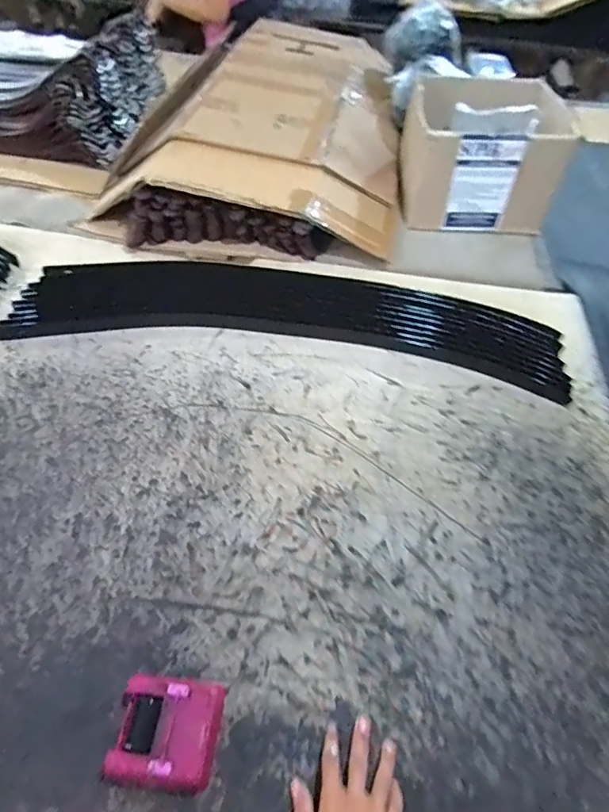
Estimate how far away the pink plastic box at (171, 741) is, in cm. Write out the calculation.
Edge pixels: (173, 677), (153, 789)
Physical size ≈ 13.1 cm
Apparent size = √((173 − 153)² + (789 − 677)²) = 114 px
Focal length ≈ 480 px
Distance from the camera = focal length × physical size ÷ apparent size = 480 × 13.1 ÷ 114 = 55.2 cm
